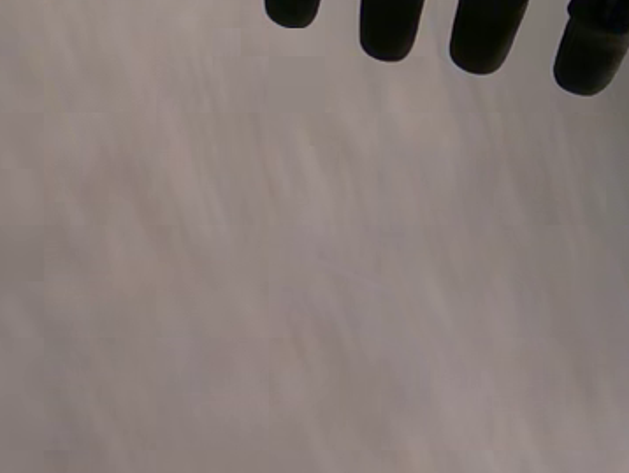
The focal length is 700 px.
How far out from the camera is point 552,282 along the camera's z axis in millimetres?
1003

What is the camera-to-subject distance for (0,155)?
58.3 cm

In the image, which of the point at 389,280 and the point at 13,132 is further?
the point at 389,280

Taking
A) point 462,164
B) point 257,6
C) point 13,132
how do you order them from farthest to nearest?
1. point 462,164
2. point 257,6
3. point 13,132

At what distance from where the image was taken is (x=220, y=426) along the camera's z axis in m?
0.721

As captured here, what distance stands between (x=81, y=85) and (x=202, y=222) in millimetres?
172

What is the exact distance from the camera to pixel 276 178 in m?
0.739

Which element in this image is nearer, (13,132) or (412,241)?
(13,132)

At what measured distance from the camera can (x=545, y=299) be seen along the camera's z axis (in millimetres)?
1000

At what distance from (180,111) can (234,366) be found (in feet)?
0.876

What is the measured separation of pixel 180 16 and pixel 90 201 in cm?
19.5

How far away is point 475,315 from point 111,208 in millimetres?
506

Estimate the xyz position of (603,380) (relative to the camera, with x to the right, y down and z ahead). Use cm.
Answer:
(44.9, 22.6, 109.4)

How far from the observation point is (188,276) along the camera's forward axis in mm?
690

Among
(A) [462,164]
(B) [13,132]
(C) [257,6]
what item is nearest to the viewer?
(B) [13,132]

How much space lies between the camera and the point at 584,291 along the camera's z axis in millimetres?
1046

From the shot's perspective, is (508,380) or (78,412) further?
(508,380)

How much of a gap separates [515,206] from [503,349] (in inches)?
7.61

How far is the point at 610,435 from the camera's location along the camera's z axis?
1.118 metres

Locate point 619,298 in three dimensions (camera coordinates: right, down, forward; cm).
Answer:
(46.9, 9.7, 109.7)

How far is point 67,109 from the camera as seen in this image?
0.613 metres

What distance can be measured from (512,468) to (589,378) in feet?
0.641

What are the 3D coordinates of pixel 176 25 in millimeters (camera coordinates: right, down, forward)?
(-131, -198, 666)
